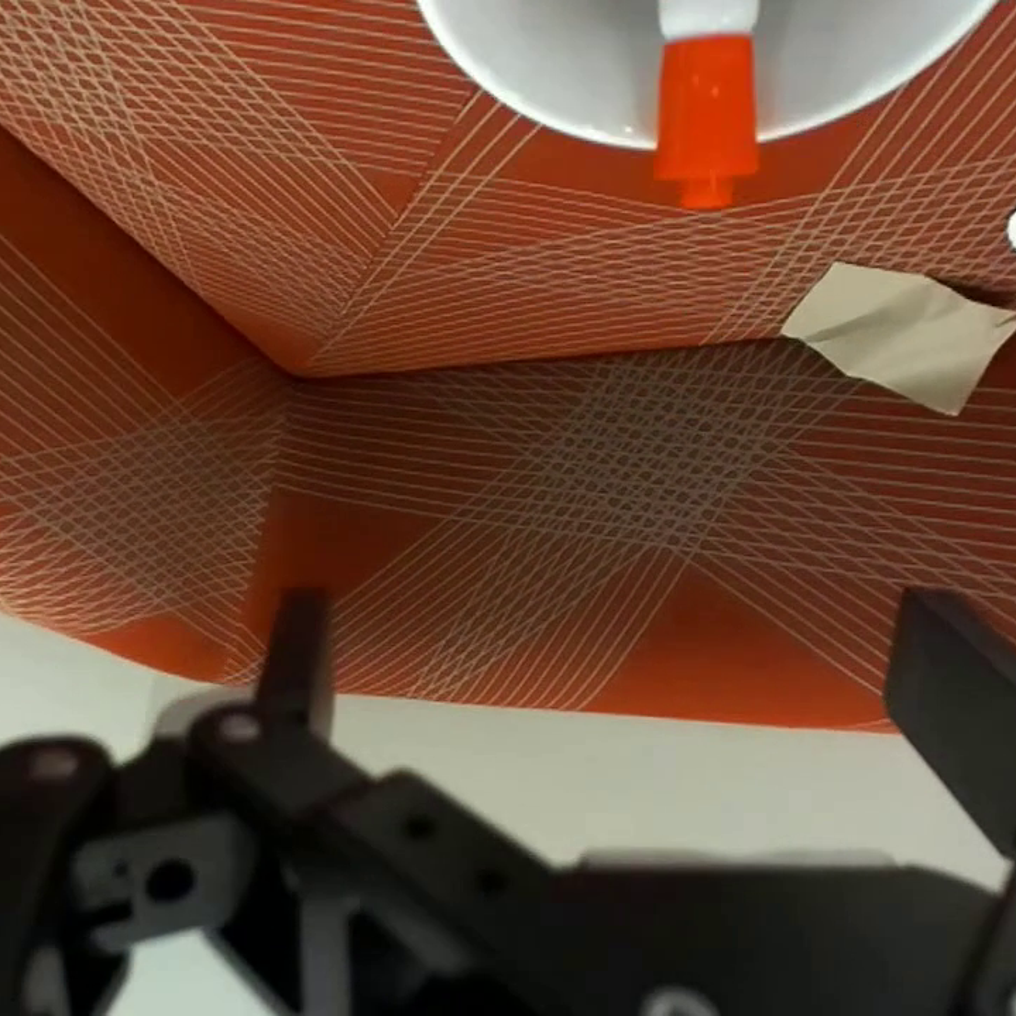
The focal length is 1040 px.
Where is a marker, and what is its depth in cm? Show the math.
Location: (706, 105)
Opposite edges: (658, 104), (755, 104)
Size in pixels = 755 - 658 = 97 px
True size ≈ 1.9 cm
Depth = focal length * true size / size in pixels = 1040 * 1.9 / 97 = 20.4 cm
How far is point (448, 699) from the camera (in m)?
1.038
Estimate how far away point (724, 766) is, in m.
0.989
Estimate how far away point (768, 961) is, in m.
0.084
